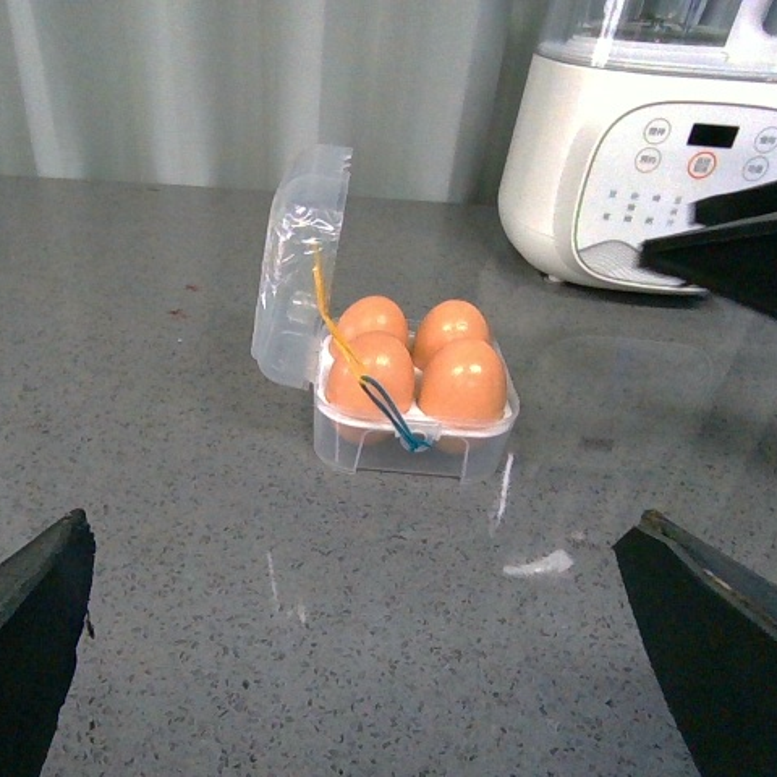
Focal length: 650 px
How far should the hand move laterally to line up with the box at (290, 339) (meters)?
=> left: 0.012
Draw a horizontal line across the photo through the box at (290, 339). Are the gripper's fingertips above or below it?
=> below
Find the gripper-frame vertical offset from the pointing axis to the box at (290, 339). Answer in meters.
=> down: 0.057
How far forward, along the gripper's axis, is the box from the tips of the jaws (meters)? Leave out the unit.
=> 0.196
